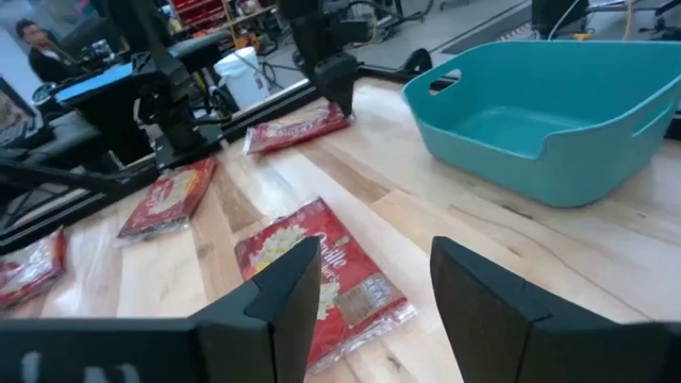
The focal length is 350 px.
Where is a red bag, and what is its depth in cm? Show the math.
Pixel: (275, 134)
Edges: (245, 143), (343, 114)
Size in the image = √((343 − 245)² + (143 − 114)²) = 102 px
Physical size ≈ 16.5 cm
Distance = focal length × physical size ÷ size in the image = 350 × 16.5 ÷ 102 = 56.6 cm
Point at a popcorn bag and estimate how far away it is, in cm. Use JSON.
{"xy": [365, 306], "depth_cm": 24.3}
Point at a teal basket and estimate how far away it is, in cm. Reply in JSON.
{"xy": [549, 120], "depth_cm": 36.5}
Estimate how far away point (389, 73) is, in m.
0.623
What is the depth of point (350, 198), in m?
0.372
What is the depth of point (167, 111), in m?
0.567
